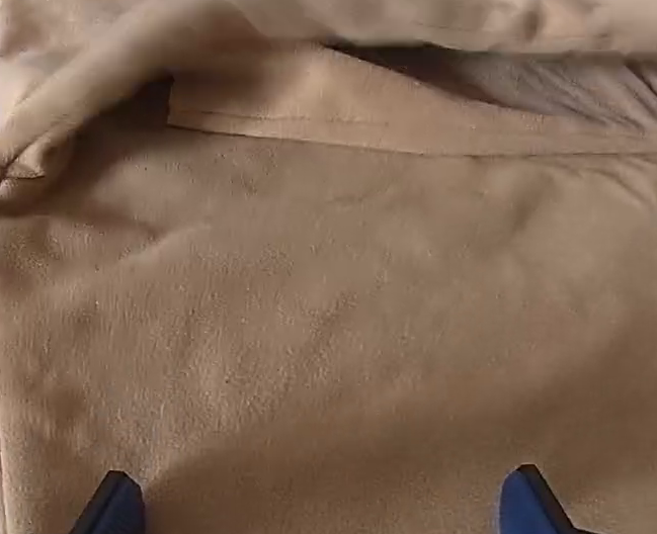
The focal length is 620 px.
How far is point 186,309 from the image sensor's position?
147 mm

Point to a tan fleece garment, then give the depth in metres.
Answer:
(429, 318), 0.152 metres

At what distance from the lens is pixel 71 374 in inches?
5.16

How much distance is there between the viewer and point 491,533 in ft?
0.385

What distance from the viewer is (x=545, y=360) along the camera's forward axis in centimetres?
14.7

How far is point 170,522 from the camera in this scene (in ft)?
0.371

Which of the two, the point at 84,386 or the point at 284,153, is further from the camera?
the point at 284,153

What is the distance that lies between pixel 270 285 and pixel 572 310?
80 millimetres

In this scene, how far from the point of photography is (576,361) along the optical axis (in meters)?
0.148

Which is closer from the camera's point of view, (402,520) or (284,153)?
(402,520)

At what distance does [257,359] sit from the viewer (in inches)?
5.51

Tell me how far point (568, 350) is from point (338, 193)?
0.251 feet

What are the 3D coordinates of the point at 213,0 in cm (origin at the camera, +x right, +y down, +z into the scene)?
(-3.6, -8.4, 18.2)

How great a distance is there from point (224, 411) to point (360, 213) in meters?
0.070

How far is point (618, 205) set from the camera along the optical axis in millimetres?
189

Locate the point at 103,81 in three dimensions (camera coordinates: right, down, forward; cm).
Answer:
(-6.5, -5.6, 17.0)

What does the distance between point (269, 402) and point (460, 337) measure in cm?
4.9
